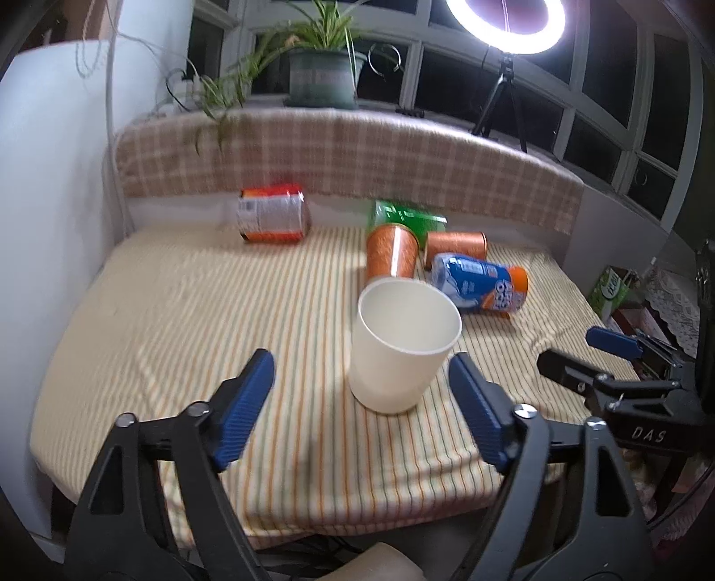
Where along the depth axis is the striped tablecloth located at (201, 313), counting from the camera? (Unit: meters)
From the lens, the striped tablecloth located at (201, 313) is about 0.27 meters away.
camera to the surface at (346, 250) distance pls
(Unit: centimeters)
From the viewpoint of this photo, the surface at (346, 250) is 41 centimeters away.
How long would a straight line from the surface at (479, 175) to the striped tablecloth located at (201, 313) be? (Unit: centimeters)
The Euclidean distance from the surface at (479, 175) to the striped tablecloth located at (201, 313) measures 47 centimeters.
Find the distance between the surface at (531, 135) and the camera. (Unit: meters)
Relative to the camera, the surface at (531, 135) sits at a depth of 1.03 meters.
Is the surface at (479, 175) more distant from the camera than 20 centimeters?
yes
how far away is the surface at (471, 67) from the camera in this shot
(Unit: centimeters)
From the lens, the surface at (471, 67) is about 85 centimeters away.
